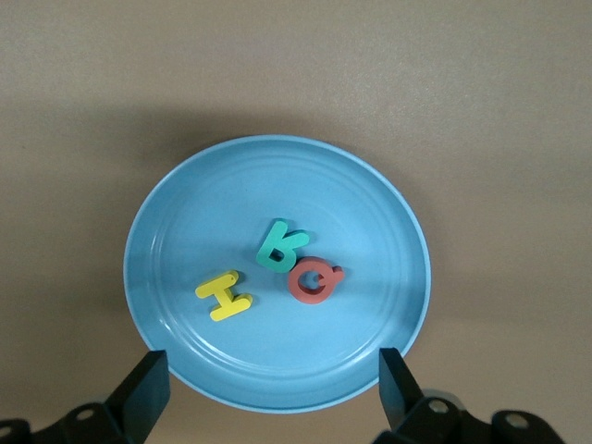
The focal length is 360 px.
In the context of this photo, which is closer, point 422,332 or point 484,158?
point 484,158

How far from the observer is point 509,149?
22.3 centimetres

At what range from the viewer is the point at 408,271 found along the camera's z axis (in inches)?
9.25

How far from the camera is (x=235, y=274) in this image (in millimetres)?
245

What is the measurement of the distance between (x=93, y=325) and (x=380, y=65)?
0.894 feet

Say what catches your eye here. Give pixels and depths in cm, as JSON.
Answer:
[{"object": "blue plate", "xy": [351, 204], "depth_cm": 23.0}]

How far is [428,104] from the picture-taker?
0.712 feet

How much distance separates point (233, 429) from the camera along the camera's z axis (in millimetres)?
296

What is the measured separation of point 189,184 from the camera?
8.70 inches

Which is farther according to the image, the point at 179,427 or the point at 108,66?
the point at 179,427

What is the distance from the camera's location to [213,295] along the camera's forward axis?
255 millimetres

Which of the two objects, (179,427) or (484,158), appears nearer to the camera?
(484,158)

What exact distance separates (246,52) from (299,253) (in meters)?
0.130

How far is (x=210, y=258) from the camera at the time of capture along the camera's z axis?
246 millimetres

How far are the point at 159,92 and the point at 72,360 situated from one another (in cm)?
21.8

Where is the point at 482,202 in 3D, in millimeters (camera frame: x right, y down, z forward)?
(121, -14, 234)

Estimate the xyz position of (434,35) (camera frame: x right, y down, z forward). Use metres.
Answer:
(0.079, -0.109, 0.206)

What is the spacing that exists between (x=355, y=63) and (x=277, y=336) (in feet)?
0.628
